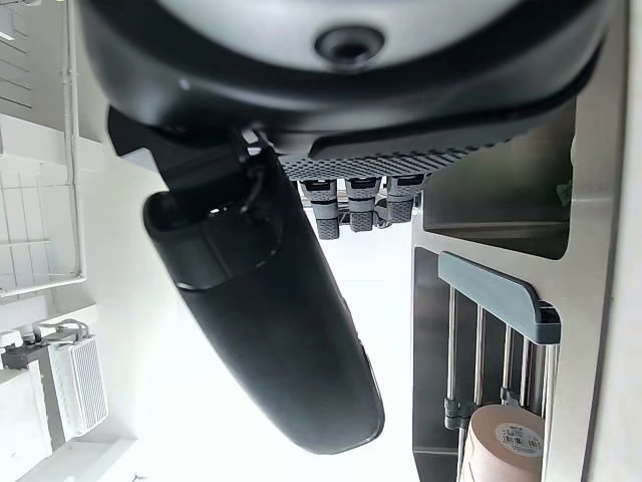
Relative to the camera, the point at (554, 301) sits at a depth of 14 cm.
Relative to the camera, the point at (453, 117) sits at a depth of 5 cm.
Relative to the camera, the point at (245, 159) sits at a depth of 6 cm.
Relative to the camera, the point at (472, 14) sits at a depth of 4 cm.
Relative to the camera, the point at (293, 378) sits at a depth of 7 cm.
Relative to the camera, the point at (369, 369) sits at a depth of 9 cm.
